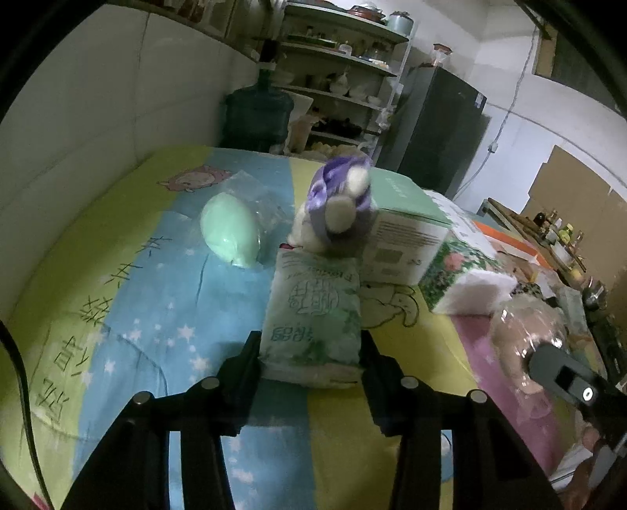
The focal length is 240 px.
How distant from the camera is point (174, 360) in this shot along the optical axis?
109 millimetres

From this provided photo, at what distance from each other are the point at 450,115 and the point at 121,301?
84.74 inches

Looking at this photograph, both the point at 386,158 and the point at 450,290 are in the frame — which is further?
the point at 386,158

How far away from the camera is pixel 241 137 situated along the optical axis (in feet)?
2.537

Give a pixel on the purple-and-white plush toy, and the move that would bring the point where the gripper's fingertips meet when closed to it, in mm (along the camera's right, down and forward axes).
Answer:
[337,208], offset (14, -68, -12)

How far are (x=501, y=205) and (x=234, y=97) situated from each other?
144.4 cm

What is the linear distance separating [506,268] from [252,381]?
20.7cm

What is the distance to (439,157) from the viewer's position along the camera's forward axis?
1.654 m

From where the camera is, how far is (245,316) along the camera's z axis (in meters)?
0.141

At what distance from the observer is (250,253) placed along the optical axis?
156 mm

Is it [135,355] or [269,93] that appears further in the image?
[269,93]

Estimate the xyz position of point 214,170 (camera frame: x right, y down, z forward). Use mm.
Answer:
(-128, -137, 279)

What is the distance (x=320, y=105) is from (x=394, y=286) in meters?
2.053

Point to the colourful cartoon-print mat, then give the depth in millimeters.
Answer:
(129, 314), 118 millimeters

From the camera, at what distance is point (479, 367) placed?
0.483ft

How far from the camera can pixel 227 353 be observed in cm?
12.1

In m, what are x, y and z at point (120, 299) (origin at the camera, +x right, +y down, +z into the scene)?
(-0.127, 0.017, 0.123)

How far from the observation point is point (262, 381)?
0.115m

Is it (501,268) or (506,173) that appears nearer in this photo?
(501,268)
